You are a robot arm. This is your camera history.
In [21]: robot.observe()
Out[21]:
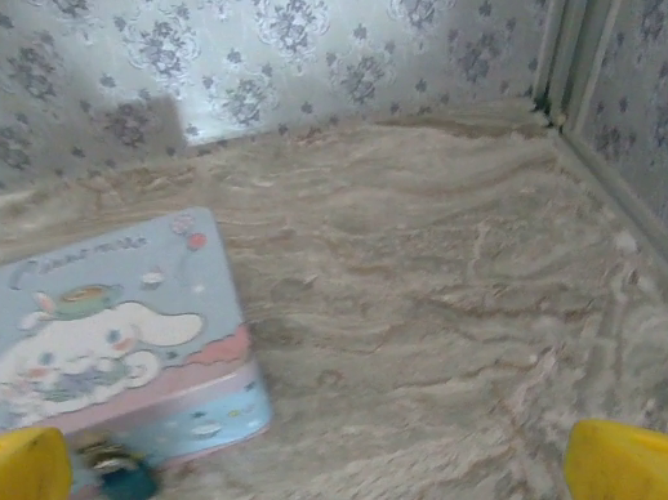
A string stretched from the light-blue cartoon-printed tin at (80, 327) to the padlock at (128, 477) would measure eighty-two millimetres.
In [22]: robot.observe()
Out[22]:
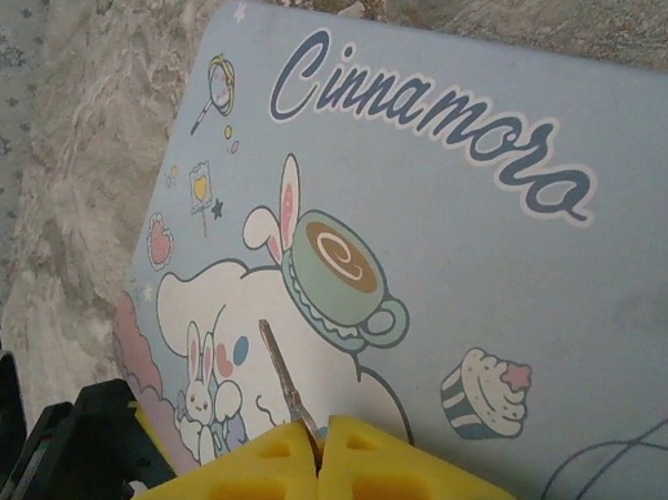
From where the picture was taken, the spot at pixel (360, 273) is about one hundred one millimetres away.
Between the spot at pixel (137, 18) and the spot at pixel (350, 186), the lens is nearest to the spot at pixel (350, 186).
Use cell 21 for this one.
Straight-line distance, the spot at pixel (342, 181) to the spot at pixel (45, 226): two hundred sixty-eight millimetres.
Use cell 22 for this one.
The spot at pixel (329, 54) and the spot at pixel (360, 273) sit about fifty-one millimetres from each other.
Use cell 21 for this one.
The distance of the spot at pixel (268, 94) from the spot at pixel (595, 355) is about three hundred fifty-three millimetres.
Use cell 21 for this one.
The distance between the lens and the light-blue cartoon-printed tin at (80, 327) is two hundred sixty-one millimetres.
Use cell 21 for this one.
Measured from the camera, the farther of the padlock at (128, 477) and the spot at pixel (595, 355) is the spot at pixel (595, 355).
